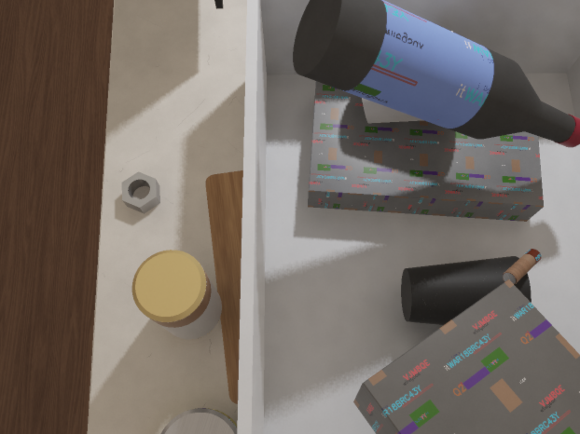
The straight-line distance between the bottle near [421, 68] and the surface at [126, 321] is 40.0 cm.
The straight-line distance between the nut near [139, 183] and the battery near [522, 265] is 42.3 cm.
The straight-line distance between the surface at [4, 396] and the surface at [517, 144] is 118.8 cm.
